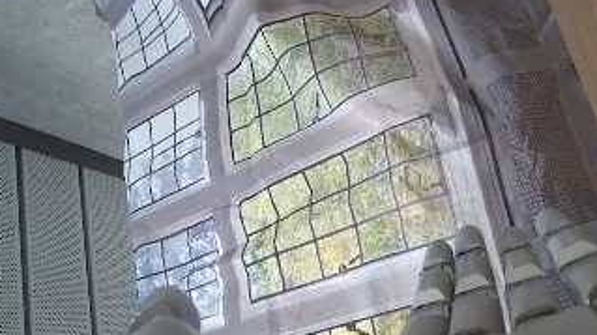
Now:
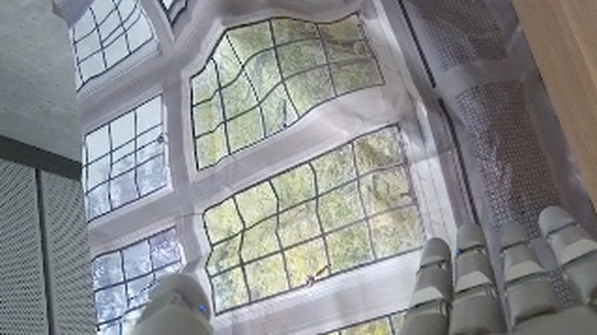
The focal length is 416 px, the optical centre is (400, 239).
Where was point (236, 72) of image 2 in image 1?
[271, 67]
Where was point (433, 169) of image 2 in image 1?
[464, 159]
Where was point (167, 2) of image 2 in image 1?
[204, 1]
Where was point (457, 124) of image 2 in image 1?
[488, 114]
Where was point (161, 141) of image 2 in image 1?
[199, 135]
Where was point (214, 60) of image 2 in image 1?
[249, 56]
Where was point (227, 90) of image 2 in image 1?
[262, 85]
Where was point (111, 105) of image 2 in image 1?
[151, 102]
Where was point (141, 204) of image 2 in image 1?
[180, 197]
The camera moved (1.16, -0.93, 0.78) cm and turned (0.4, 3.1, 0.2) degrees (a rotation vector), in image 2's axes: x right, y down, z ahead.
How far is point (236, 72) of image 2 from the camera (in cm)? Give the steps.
Same point in image 1: (271, 67)
Lens distortion: small, but non-square pixels can throw off triangulation
Depth by eye ≈ 65.1 cm
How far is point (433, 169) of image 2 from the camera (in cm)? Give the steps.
Same point in image 1: (464, 159)
Lens distortion: small, but non-square pixels can throw off triangulation
Depth by eye ≈ 54.3 cm
